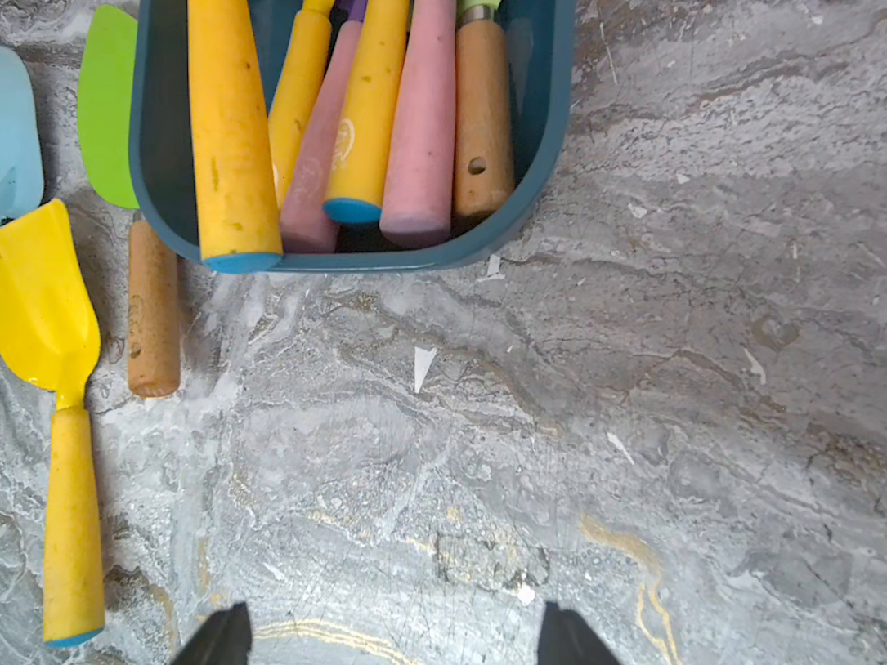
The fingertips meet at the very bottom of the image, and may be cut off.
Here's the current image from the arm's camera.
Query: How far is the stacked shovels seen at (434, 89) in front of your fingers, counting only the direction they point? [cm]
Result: 15.3 cm.
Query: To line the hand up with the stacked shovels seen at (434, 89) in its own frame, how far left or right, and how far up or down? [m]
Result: Right by 0.011 m, up by 0.071 m.
